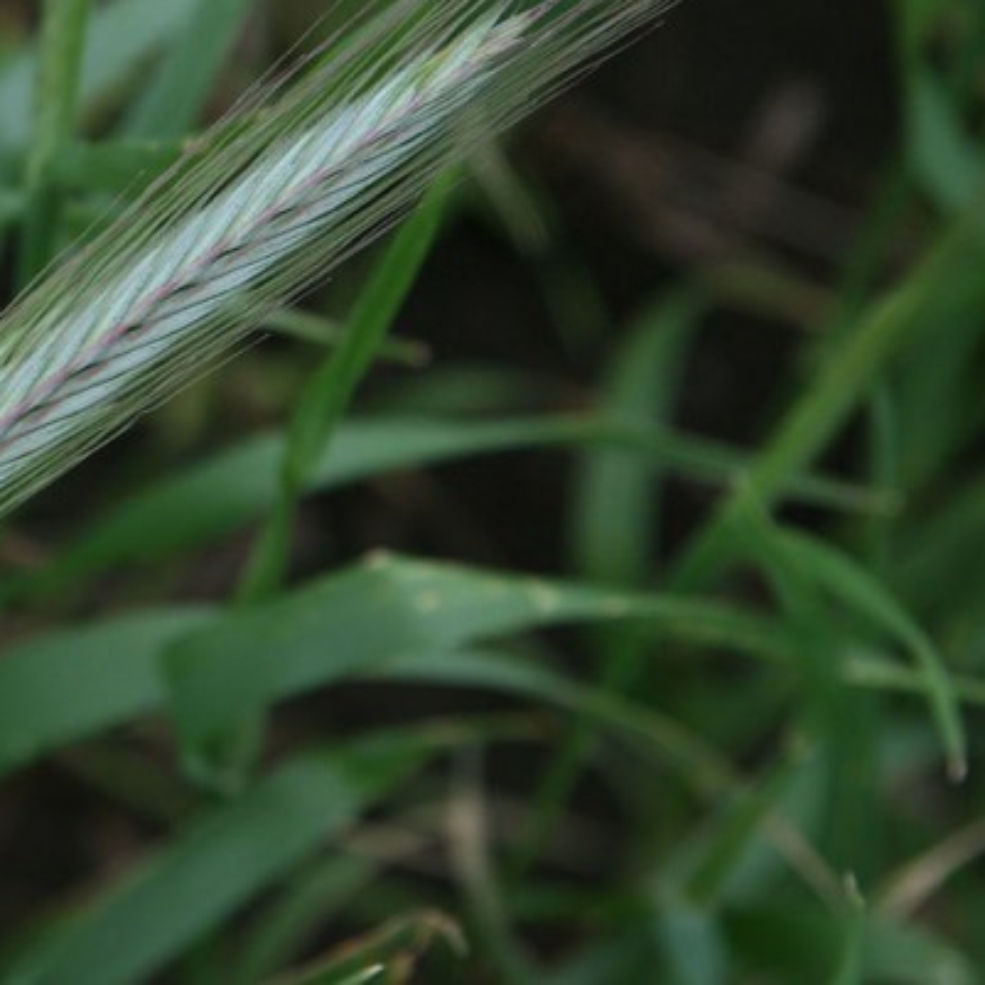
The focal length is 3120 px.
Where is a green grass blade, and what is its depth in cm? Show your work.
Position in the image: (357, 460)
Edges: (25, 578), (880, 497)
Apparent span = √((880 − 25)² + (578 − 497)²) = 859 px
Physical span ≈ 11.7 cm
Distance from the camera = focal length × physical span ÷ apparent span = 3120 × 11.7 ÷ 859 = 42.5 cm
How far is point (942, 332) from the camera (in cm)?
52.5
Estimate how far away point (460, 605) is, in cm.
39.8
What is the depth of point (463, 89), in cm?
32.2
